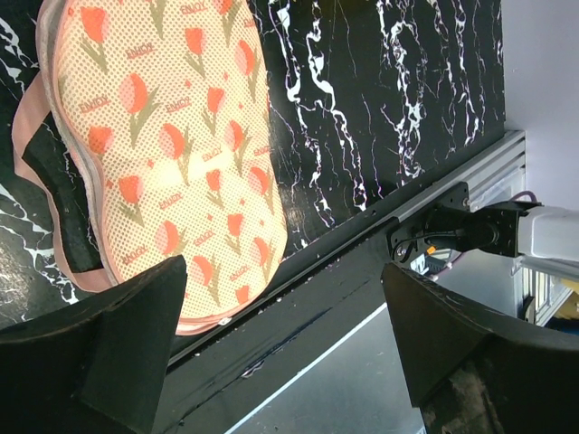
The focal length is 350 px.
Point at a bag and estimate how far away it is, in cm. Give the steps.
Position in the image: (151, 86)
Edges: (15, 167), (271, 167)
Apparent size = 271 - 15 = 256 px
True size ≈ 21.7 cm
Distance from the camera = focal length · true size / apparent size = 350 · 21.7 / 256 = 29.7 cm
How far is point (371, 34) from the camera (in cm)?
43.7
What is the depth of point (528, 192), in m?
0.737
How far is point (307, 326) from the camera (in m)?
0.471
